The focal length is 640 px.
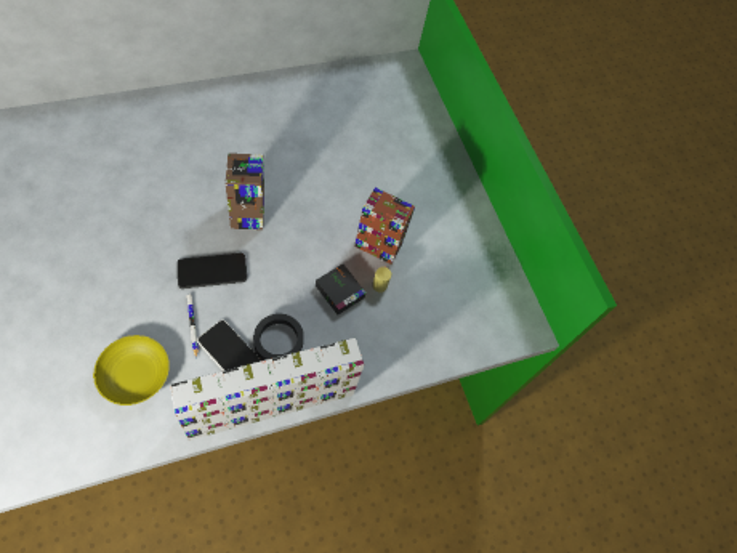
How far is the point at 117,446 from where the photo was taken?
1.21 m

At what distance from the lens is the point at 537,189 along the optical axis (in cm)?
134.2

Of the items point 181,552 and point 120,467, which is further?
point 181,552

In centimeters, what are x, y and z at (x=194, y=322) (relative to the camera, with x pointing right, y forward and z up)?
(-35.7, 132.6, -9.5)

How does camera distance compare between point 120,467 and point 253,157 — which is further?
point 253,157

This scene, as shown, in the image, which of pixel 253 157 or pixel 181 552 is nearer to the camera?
pixel 253 157

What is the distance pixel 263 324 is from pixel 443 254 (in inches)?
17.47

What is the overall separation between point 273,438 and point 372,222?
877 mm

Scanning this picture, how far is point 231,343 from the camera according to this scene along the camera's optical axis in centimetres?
131.4

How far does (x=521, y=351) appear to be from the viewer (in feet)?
4.58

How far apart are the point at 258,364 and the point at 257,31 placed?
0.86 meters

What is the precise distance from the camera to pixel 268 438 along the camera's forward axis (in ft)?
6.30

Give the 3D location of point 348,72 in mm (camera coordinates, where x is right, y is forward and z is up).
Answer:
(-54, 1694, 547)

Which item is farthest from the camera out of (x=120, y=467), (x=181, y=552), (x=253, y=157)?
(x=181, y=552)

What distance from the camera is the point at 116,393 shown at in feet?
4.07

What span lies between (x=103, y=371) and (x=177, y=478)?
2.310 ft

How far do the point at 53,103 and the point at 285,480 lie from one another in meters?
1.18

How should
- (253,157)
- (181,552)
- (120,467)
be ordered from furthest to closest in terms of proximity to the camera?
(181,552) > (253,157) > (120,467)

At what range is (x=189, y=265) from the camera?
4.526 feet

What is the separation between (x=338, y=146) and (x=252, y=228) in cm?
31.7

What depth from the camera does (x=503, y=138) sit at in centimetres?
142.5

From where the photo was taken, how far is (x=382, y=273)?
137.1cm

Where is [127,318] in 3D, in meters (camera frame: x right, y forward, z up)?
(-0.493, 1.320, -0.084)
